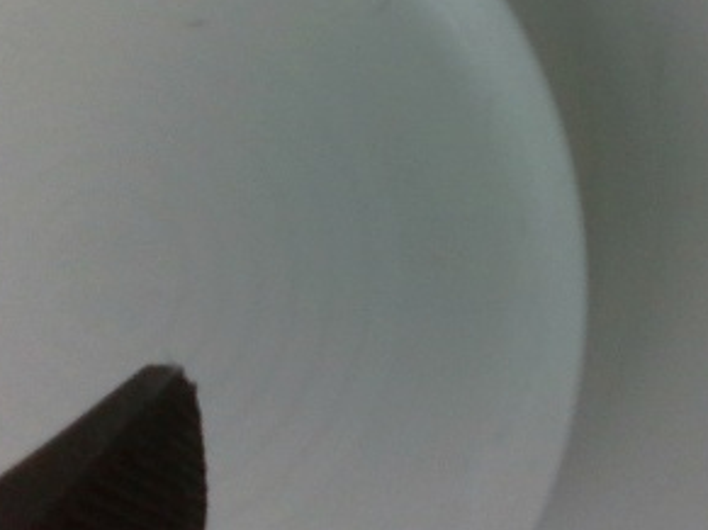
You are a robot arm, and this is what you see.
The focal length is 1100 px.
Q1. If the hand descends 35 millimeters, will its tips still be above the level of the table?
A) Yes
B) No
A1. A

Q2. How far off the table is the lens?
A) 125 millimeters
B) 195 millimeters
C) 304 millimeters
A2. B

